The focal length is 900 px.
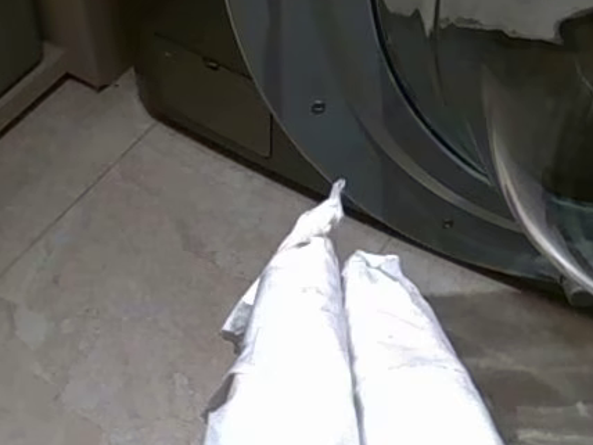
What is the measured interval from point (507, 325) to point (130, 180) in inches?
19.04

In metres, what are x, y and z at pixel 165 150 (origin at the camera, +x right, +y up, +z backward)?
(-0.169, 0.089, -1.160)

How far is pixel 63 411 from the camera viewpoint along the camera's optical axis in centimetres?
93.2

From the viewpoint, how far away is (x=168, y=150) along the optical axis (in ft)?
3.81

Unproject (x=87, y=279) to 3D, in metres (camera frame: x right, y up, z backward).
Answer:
(-0.242, -0.066, -1.035)

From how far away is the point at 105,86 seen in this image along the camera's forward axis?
121.7cm

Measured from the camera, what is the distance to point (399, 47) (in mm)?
520

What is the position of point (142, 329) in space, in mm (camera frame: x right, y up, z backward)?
(-174, -119, -996)

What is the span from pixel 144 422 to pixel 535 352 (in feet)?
1.40

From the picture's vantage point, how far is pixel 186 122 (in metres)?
1.14

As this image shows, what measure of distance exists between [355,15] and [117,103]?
77.2cm

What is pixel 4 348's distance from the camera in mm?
978

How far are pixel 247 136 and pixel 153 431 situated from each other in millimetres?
370

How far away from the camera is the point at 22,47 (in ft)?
3.71

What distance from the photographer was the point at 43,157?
3.773 feet

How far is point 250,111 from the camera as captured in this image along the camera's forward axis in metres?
1.06
